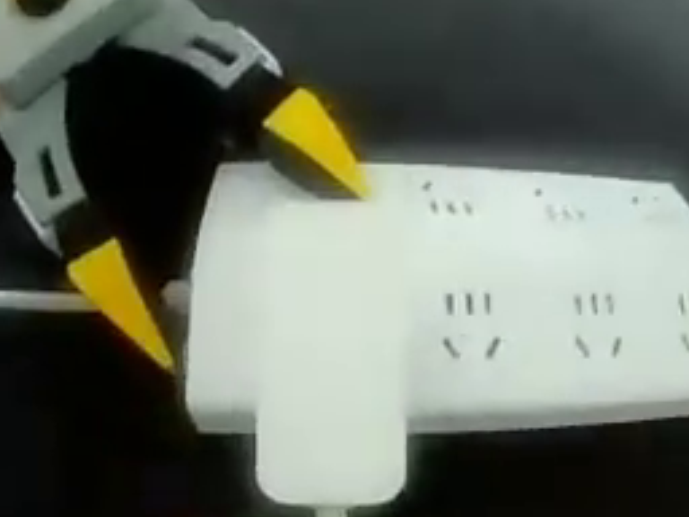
(1) The power strip at pixel (590, 308) — depth?
Solution: 0.176 metres
(2) So how far away from us is the seated plug at pixel (332, 389) in this picture?
Solution: 0.156 metres
(3) How much is the distance from the power strip at pixel (590, 308) to the seated plug at pixel (332, 389)?
Solution: 0.090 metres
(4) What distance is point (582, 300) from the camera at?
Solution: 0.177 metres
(5) How far from the camera would you say point (343, 111) is?
Solution: 0.276 metres
(6) Measure how far point (582, 300) and point (520, 475) are from each other.
Solution: 0.061 metres
(7) Distance of point (213, 211) relative to point (216, 504)?
Solution: 0.097 metres
